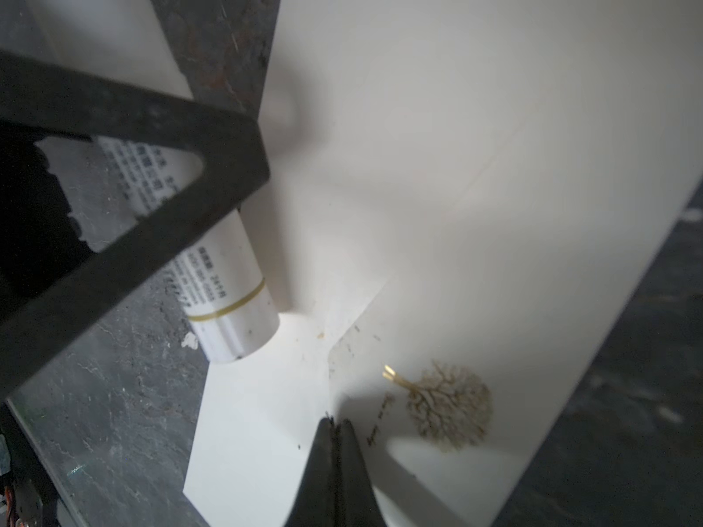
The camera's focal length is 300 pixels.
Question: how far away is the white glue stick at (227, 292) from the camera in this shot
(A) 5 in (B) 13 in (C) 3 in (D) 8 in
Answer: C

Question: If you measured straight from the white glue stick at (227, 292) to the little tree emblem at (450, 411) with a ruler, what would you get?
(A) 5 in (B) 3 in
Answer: B

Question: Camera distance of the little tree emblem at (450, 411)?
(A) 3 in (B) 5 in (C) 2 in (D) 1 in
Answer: A

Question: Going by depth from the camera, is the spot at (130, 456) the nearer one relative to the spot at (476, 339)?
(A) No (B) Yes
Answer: A

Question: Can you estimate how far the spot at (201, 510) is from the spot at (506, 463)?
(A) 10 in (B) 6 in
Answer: B

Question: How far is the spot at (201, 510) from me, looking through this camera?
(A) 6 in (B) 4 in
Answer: A

